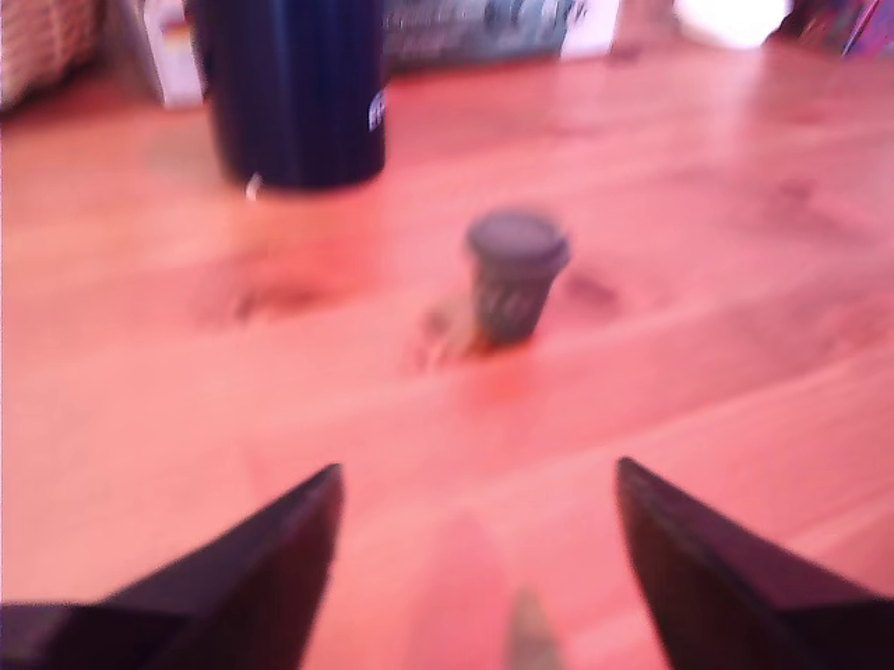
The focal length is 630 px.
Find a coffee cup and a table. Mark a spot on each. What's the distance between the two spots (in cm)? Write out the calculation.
Coffee cup: pixel (295, 87), depth ≈ 25.9 cm
Table: pixel (727, 337), depth ≈ 23.6 cm
Gap in the image plane ≈ 19.4 cm
Depth gap = 25.9 − 23.6 = 2.3 cm
Distance = √(gap in the image plane² + depth gap²) = √(19.4² + 2.3²) = 19.5 cm
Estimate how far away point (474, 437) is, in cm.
19.5
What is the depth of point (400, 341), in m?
0.225
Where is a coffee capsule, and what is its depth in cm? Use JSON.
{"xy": [516, 274], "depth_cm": 19.8}
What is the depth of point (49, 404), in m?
0.196
